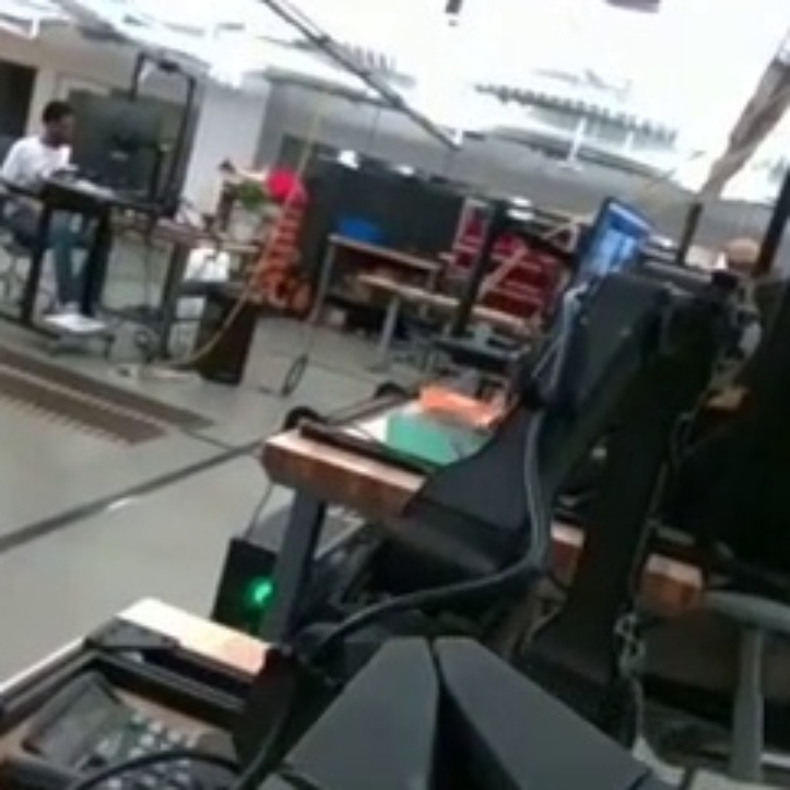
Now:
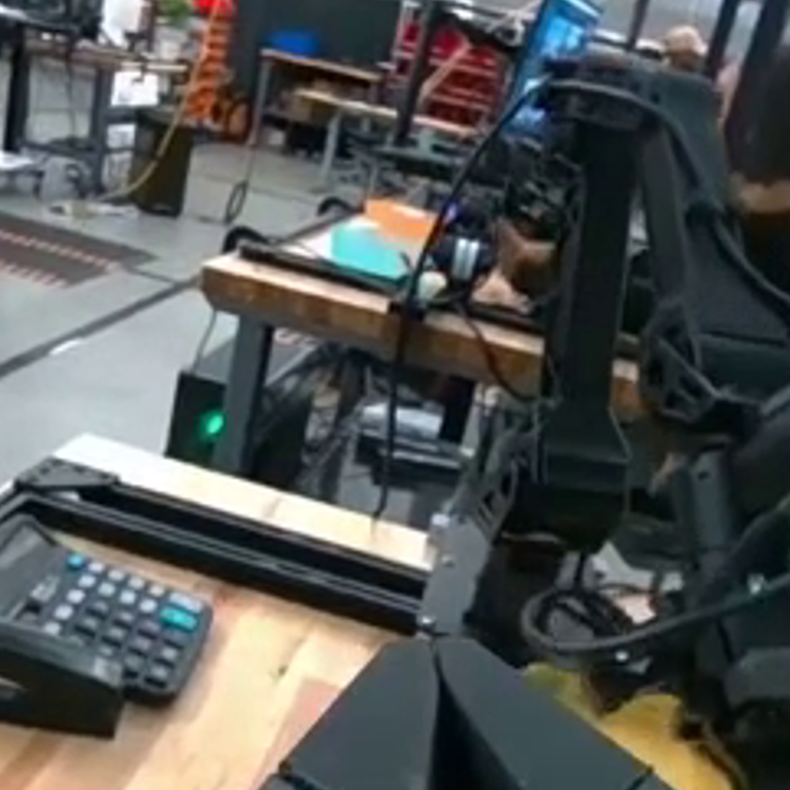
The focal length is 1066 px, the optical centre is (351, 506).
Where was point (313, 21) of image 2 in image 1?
[379, 212]
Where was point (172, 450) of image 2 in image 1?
[218, 614]
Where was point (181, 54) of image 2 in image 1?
[254, 236]
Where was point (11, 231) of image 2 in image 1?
[79, 389]
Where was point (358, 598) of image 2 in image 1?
hidden
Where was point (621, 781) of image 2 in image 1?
on the gripper
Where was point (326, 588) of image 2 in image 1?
hidden
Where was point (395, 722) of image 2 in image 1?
on the gripper
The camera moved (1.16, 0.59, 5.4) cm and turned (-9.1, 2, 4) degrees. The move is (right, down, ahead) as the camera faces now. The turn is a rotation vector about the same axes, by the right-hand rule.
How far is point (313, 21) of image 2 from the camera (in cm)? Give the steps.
In image 1: (379, 212)
Lens distortion: small
With the camera's turn undone = (379, 212) rotated by (9.1, -2, -4) degrees = (314, 20)
Shift in x = 314 - 313 = 1 px, too small to triangulate
Depth ≈ 509.9 cm
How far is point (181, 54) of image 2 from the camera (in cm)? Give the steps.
In image 1: (254, 236)
Lens distortion: small
With the camera's turn undone = (254, 236) rotated by (9.1, -2, -4) degrees = (184, 55)
Shift in x = 184 - 181 = 3 px, too small to triangulate
Depth ≈ 522.5 cm
